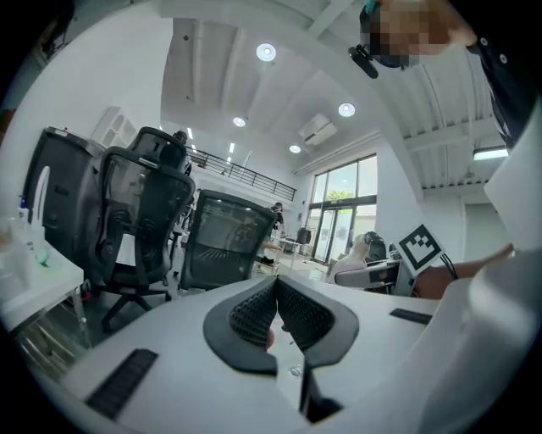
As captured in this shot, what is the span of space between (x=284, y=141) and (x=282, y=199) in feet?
9.036

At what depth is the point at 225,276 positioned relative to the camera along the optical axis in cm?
74.7

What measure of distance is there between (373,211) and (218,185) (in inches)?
230.26

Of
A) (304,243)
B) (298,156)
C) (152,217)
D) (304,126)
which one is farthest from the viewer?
(298,156)

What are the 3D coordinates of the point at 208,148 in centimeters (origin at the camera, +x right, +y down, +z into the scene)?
(-277.9, -291.0, 489.4)

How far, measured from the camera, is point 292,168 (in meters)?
6.476

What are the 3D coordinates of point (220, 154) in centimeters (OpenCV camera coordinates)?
(-231.1, -271.0, 518.4)

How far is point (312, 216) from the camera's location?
565.9 cm

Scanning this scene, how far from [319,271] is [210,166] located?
5.801 m

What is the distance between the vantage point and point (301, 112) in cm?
379.0

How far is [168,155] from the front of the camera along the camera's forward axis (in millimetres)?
482

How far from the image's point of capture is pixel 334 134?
4227 mm

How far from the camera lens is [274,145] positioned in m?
5.765

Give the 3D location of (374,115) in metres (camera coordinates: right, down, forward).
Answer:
(3.291, -3.201, 2.803)

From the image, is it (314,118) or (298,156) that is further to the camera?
(298,156)

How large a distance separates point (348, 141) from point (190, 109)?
20.625 feet

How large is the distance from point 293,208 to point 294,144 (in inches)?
123.56

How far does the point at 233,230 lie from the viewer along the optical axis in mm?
740

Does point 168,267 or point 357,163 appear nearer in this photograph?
point 168,267

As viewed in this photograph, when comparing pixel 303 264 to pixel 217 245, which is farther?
pixel 303 264

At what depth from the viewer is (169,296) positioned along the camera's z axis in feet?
2.718

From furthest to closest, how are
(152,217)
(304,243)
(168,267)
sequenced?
1. (304,243)
2. (168,267)
3. (152,217)

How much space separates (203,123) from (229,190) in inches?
121.37
